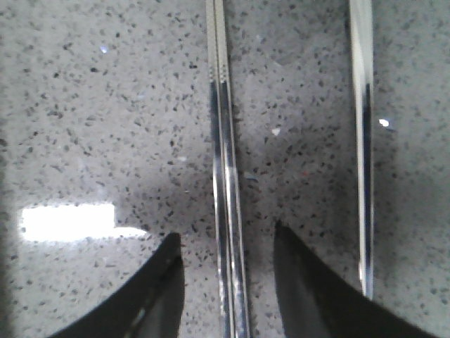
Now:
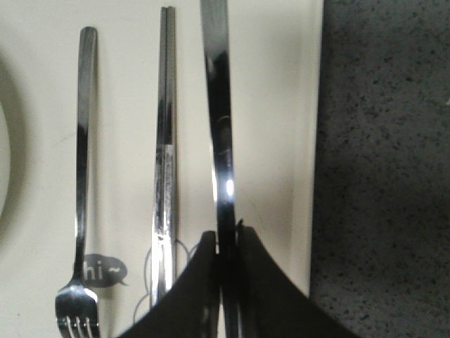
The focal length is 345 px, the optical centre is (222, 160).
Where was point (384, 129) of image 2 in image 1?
[72, 132]
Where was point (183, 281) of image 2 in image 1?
on the gripper
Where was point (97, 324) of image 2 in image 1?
out of view
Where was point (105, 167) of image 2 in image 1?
out of view
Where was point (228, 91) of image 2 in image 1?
moved
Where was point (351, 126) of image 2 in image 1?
[33, 130]
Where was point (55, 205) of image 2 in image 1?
out of view
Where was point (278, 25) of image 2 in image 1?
out of view
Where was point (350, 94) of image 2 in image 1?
[28, 91]
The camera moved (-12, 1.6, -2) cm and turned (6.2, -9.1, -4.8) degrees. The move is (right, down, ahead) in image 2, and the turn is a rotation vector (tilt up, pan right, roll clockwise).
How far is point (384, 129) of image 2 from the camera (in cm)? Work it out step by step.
Match in image 1: (72, 132)
Lens distortion: small
With the camera's turn undone = (72, 132) rotated by (-6.2, 9.1, 4.8) degrees = (135, 160)
Disparity in x = 135 - 384 = -249 px
Pixels from centre = 135 - 222 = -87 px
Depth = (focal length * move right - pixels from centre * move ahead) / disparity = (345 * (-12) - (-87) * (-2)) / (-249) = (-4140 - 174) / (-249) = -4314 / (-249) = 17.3 cm
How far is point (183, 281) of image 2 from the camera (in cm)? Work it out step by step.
Match in image 1: it moves with the camera, so can't triangulate
Depth ~ 8.2 cm
